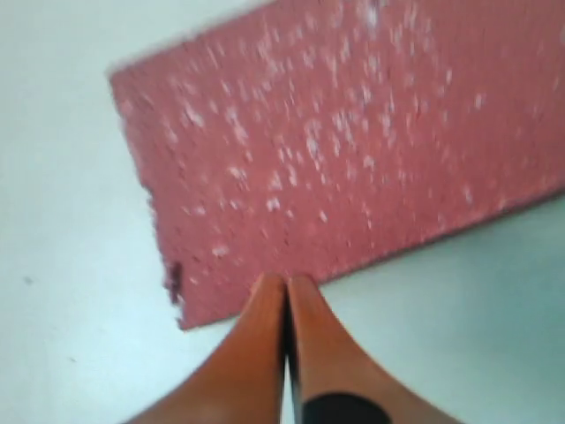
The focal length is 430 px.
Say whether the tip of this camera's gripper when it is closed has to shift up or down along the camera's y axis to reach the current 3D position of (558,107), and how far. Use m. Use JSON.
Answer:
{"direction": "up", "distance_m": 0.065}

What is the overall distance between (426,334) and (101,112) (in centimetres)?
21.6

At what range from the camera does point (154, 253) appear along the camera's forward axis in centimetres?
23.9

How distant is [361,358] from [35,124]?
258 millimetres

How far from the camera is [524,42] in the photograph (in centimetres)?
17.7

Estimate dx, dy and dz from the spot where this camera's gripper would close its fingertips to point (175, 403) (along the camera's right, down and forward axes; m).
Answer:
(-0.017, -0.002, -0.057)

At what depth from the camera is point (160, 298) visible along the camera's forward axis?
234mm

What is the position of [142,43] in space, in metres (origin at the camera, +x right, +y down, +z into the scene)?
(-0.083, -0.089, 0.262)

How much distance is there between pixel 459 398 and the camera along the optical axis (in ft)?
0.66

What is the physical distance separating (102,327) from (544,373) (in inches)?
8.62

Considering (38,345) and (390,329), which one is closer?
(390,329)

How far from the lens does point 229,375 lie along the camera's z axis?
0.07 m

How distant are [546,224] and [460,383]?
0.09m

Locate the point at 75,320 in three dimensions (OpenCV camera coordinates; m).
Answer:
(-0.112, 0.070, 0.240)

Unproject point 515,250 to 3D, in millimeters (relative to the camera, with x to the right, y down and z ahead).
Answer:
(112, 28, 210)

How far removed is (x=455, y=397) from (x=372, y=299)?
0.06 metres

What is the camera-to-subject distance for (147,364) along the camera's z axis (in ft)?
0.75

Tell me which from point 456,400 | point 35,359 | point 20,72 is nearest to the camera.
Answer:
point 456,400

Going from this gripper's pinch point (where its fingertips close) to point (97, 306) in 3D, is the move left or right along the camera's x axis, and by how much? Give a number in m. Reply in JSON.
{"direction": "left", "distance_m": 0.102}

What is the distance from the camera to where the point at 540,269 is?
0.21 m

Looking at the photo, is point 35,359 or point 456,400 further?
point 35,359

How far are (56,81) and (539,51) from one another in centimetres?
25.6

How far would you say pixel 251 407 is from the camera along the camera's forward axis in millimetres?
61

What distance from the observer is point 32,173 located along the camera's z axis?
259 millimetres

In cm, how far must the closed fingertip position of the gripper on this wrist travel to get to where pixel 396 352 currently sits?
11.4

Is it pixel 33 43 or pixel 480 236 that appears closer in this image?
pixel 480 236

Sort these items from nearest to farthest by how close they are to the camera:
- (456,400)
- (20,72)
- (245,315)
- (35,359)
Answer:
1. (245,315)
2. (456,400)
3. (35,359)
4. (20,72)
